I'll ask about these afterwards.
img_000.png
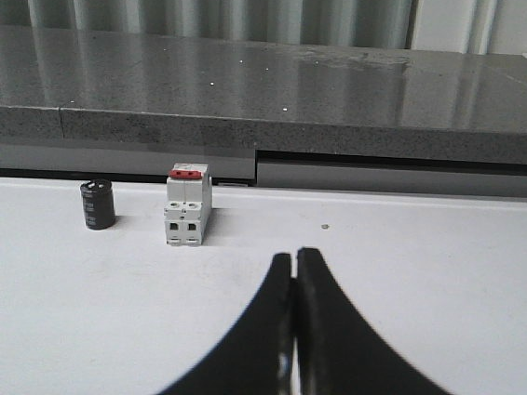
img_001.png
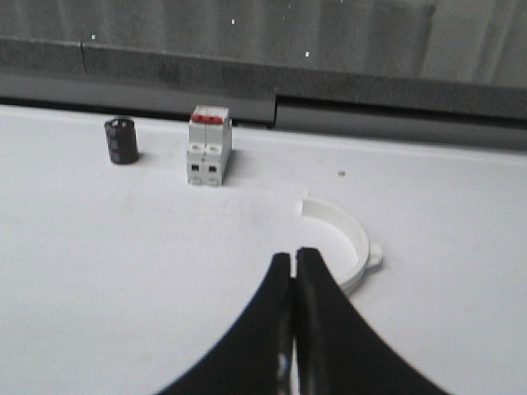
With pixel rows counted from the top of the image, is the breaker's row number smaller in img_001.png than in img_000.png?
yes

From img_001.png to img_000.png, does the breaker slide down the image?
yes

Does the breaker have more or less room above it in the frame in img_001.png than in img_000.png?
less

